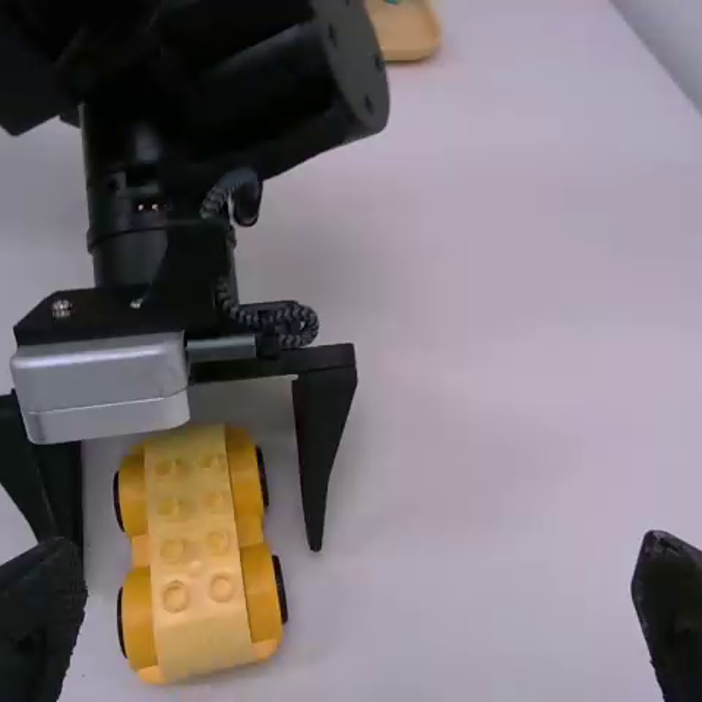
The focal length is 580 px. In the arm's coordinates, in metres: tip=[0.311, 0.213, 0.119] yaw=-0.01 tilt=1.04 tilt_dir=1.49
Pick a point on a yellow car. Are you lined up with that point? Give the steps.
Yellow car: pixel (192, 547)
Going straight down, the gripper lands at: (311, 665)
Offset right in the image ≈ -0.046 m
Offset up in the image ≈ 0.034 m
Image right, in the arm's axes = (cos(yaw), sin(yaw)) = (cos(-0.01), sin(-0.01)) = (1.000, -0.010)
Image up, in the arm's axes = (-sin(yaw), cos(yaw)) = (0.010, 1.000)
Move = offset right × image right + offset up × image up = -0.046 × (1.000, -0.010) + 0.034 × (0.010, 1.000) = (-0.046, 0.034) m
New position = tip + move = (0.311, 0.213) + (-0.046, 0.034) = (0.265, 0.247) m
Distance to move = √((-0.046)² + 0.034²) = 0.057 m
Lined up (within 0.02 m)? 0.057 ≥ 0.02, so no
